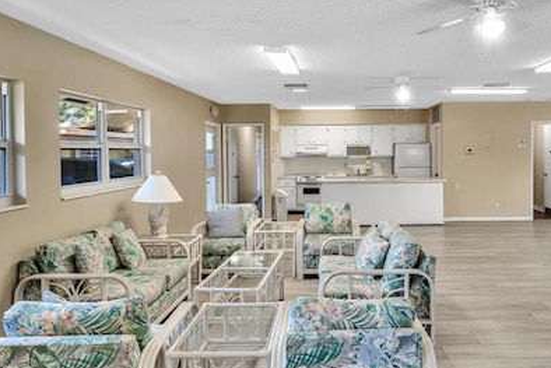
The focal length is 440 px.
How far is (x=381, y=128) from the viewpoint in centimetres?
1017

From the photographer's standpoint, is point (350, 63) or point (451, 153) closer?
point (350, 63)

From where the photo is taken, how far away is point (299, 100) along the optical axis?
8.37 m

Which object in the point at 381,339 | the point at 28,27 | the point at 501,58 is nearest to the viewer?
the point at 381,339

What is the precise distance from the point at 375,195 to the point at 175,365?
21.5 ft

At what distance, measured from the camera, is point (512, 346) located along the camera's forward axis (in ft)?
10.1

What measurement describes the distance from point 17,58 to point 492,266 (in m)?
5.18

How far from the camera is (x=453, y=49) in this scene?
4.00m

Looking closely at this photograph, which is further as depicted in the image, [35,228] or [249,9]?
[35,228]

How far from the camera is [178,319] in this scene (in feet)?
7.40

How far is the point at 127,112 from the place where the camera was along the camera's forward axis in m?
5.27

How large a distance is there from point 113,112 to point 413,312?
407 centimetres

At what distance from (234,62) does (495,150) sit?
6164 mm

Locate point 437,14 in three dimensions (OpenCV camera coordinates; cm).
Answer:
(114, -119, 293)

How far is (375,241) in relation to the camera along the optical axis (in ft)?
11.6

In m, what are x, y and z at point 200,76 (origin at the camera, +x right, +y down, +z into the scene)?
(-0.90, -1.35, 5.61)

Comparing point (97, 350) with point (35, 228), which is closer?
point (97, 350)

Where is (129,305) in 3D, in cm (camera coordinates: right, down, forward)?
(-60, 51, 198)

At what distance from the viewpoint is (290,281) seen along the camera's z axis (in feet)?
16.3

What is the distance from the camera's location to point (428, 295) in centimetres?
314

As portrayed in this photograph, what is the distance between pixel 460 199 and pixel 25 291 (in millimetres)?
7556

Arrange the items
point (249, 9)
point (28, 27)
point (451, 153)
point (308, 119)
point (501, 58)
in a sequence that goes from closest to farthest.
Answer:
point (249, 9), point (28, 27), point (501, 58), point (451, 153), point (308, 119)

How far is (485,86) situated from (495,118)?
2504mm
